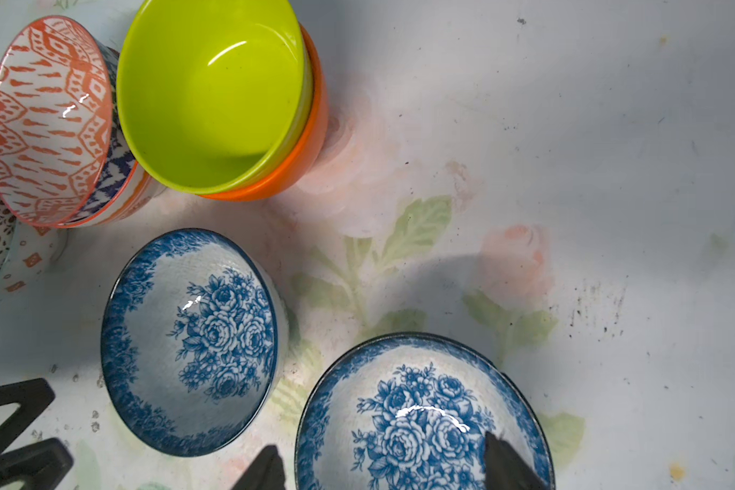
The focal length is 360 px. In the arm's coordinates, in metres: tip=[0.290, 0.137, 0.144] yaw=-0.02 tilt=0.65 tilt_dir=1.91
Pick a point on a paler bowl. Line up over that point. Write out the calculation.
Paler bowl: at (408, 401)
Spot straight below the gripper: (429, 375)
Error right in the image ~ -0.014 m
Error up in the image ~ -0.016 m
Image right, in the arm's axes = (cos(yaw), sin(yaw)) = (cos(-0.02), sin(-0.02)) = (1.000, -0.020)
Image up, in the arm's axes = (-sin(yaw), cos(yaw)) = (0.020, 1.000)
Move = error right * image right + error up * image up = -0.014 * (1.000, -0.020) + (-0.016) * (0.020, 1.000) = (-0.014, -0.016) m
Goal = tip + move = (0.290, 0.137) + (-0.014, -0.016) = (0.276, 0.121) m
Length of the move = sqrt((-0.014)**2 + (-0.016)**2) = 0.021 m
Lined up before the move (within 0.02 m)? 0.021 >= 0.02, so no
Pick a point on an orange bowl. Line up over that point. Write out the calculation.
Orange bowl: at (301, 158)
Spot straight below the gripper: (429, 375)
Error right in the image ~ -0.065 m
Error up in the image ~ 0.112 m
Image right, in the arm's axes = (cos(yaw), sin(yaw)) = (cos(-0.02), sin(-0.02)) = (1.000, -0.020)
Image up, in the arm's axes = (-sin(yaw), cos(yaw)) = (0.020, 1.000)
Move = error right * image right + error up * image up = -0.065 * (1.000, -0.020) + 0.112 * (0.020, 1.000) = (-0.063, 0.113) m
Goal = tip + move = (0.290, 0.137) + (-0.063, 0.113) = (0.227, 0.250) m
Length of the move = sqrt((-0.063)**2 + 0.113**2) = 0.129 m
Lined up before the move (within 0.02 m)? 0.129 >= 0.02, so no
